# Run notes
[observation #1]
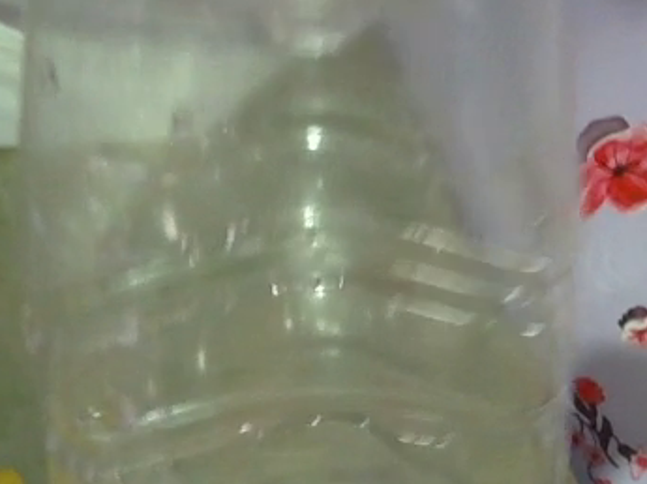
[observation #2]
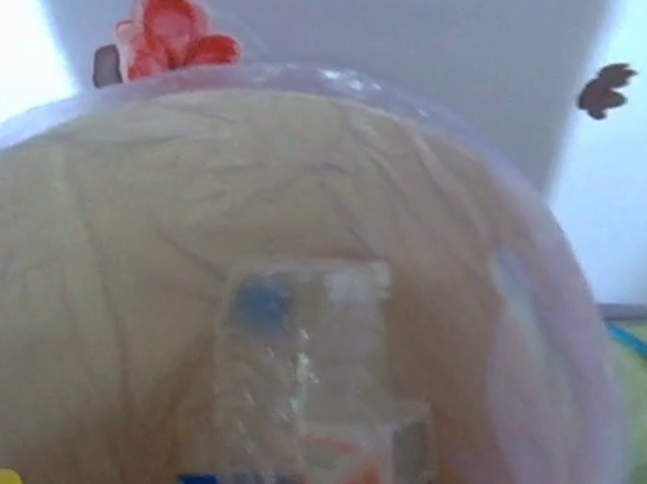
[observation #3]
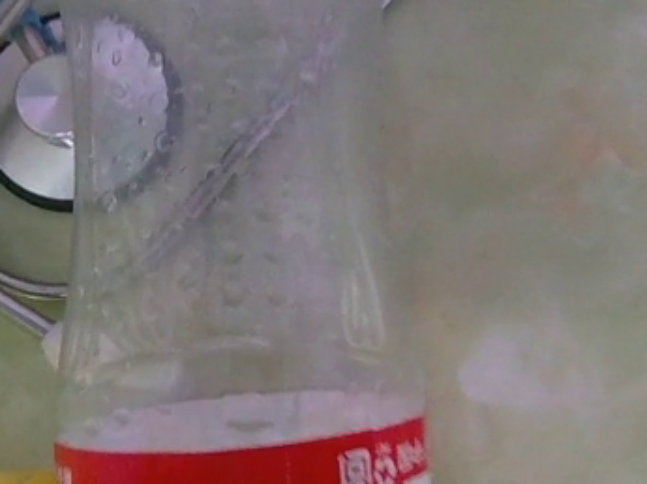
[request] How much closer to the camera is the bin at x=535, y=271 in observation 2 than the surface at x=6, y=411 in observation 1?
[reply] 54 millimetres.
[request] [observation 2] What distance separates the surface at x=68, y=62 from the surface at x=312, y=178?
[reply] 183 millimetres.
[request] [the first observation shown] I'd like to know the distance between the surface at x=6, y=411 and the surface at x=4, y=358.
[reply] 22 millimetres.
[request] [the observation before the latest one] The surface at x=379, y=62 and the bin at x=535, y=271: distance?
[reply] 216 millimetres.
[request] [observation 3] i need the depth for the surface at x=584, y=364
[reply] 160 millimetres.
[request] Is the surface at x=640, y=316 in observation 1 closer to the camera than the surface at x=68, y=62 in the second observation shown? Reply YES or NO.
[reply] NO.
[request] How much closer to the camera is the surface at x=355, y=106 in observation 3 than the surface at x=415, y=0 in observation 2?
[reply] 239 millimetres.
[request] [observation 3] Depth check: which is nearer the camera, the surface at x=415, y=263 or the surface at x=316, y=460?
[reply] The surface at x=316, y=460.
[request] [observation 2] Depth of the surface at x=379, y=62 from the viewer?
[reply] 436 millimetres.
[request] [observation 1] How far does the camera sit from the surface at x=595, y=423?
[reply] 665 millimetres.
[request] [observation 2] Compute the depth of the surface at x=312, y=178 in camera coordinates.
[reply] 346 millimetres.
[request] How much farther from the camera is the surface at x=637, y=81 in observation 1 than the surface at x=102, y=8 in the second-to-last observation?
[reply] 183 millimetres.
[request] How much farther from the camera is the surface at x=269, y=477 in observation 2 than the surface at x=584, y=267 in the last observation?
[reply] 151 millimetres.
